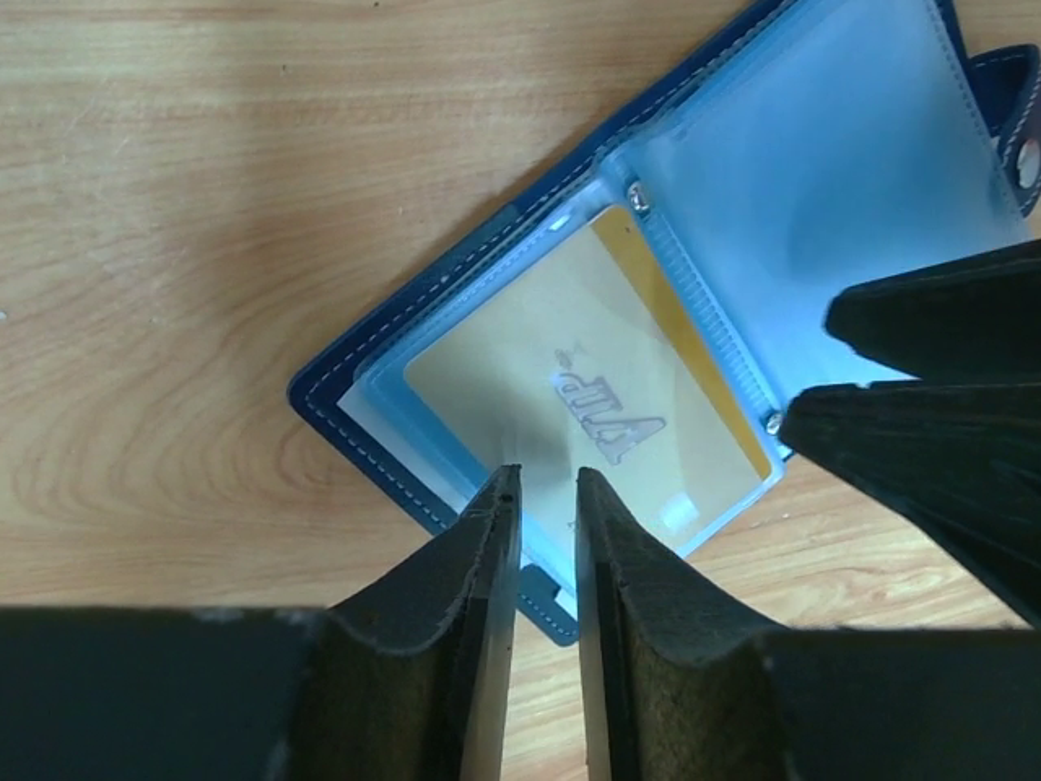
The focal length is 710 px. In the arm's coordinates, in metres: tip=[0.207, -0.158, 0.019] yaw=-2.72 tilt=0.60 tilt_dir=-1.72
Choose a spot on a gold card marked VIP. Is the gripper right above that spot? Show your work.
Gold card marked VIP: pixel (583, 391)
Spot straight below the gripper: (531, 459)
Offset right in the picture ≈ 0.012 m
Offset up in the picture ≈ 0.015 m
Picture right, in the arm's axes = (cos(yaw), sin(yaw)) = (cos(-2.72), sin(-2.72)) = (-0.912, -0.409)
Picture up, in the arm's axes = (-sin(yaw), cos(yaw)) = (0.409, -0.912)
Move = offset right × picture right + offset up × picture up = 0.012 × (-0.912, -0.409) + 0.015 × (0.409, -0.912) = (-0.005, -0.019) m
New position = tip + move = (0.207, -0.158) + (-0.005, -0.019) = (0.202, -0.177) m
Distance to move = √((-0.005)² + (-0.019)²) = 0.01965 m
Lined up (within 0.02 m)? 0.01965 < 0.02, so yes
